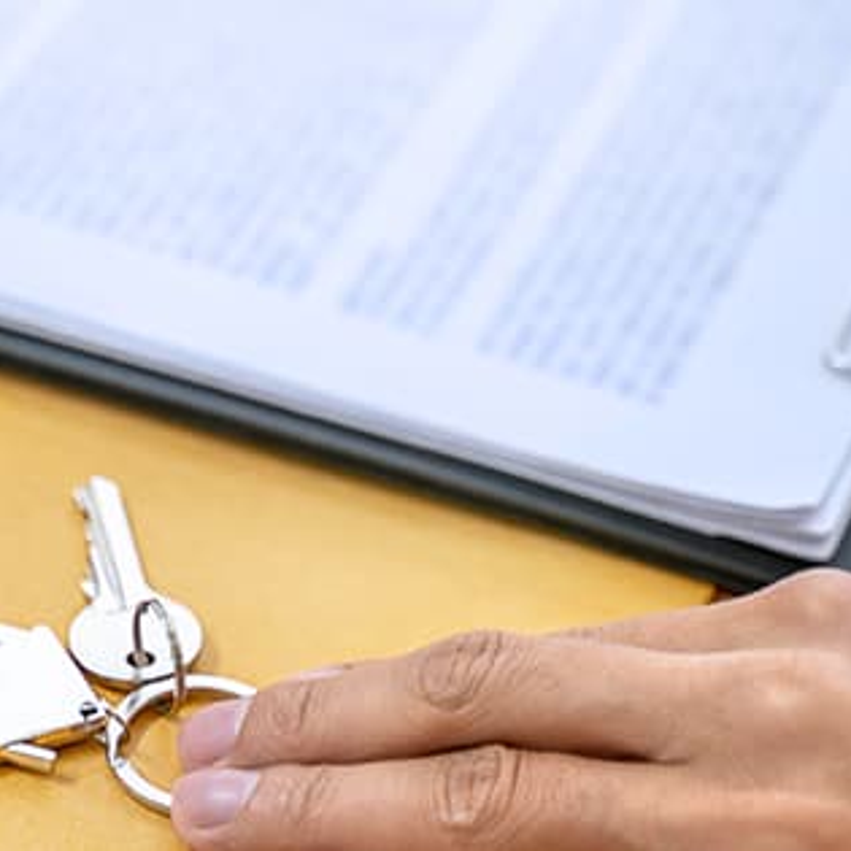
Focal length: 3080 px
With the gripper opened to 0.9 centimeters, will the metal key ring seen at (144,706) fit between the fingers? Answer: no
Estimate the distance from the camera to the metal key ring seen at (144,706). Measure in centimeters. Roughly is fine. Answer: The depth is 50 centimeters.
